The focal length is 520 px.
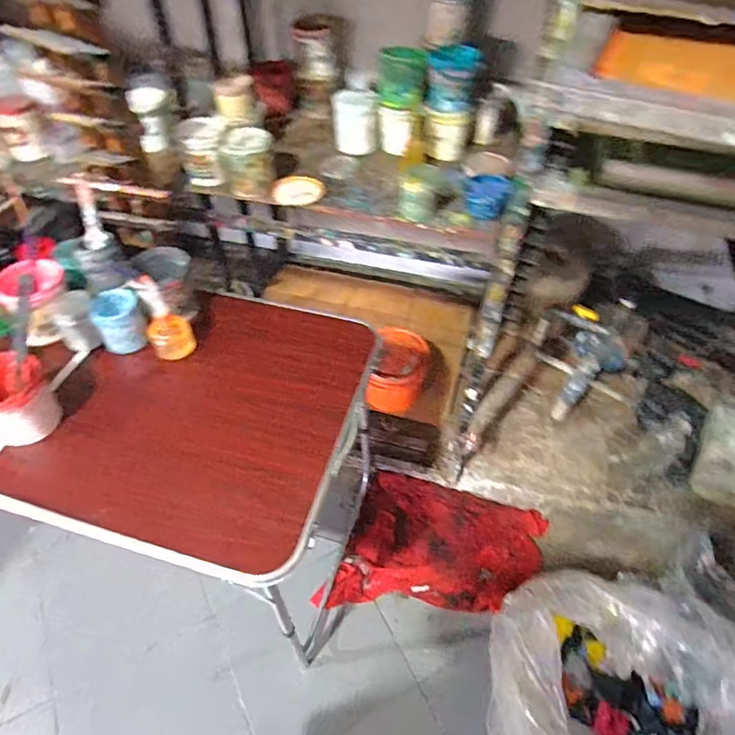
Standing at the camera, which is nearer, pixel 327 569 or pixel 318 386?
pixel 318 386

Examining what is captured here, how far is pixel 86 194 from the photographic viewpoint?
1141 millimetres

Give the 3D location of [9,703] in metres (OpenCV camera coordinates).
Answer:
(-0.884, 0.829, 1.289)

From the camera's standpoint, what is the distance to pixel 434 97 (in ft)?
4.42

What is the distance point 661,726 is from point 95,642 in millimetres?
1303

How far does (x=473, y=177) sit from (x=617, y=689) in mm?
1161

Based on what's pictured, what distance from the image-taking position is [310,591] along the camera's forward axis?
1417 millimetres

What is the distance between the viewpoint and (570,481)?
1.54 meters

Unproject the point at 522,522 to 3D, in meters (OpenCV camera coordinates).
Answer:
(0.456, 0.456, 1.535)

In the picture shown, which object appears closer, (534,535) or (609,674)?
(609,674)

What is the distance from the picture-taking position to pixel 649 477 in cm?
148.8

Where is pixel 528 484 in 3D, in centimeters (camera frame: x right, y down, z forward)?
(48.2, 35.0, 156.1)

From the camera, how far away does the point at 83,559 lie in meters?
1.48

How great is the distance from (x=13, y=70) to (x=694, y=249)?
210.7 centimetres

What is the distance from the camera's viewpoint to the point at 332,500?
1.57 meters

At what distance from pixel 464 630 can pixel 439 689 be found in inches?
5.91

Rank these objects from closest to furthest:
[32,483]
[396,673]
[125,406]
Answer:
[32,483] → [125,406] → [396,673]

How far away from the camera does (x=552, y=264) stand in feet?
4.99

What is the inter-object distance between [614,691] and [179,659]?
40.08 inches

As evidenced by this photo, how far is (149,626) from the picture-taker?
1365 mm

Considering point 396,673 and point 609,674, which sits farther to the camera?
point 396,673

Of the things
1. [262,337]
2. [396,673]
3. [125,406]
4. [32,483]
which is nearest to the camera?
[32,483]

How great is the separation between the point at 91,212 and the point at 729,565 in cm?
176.6
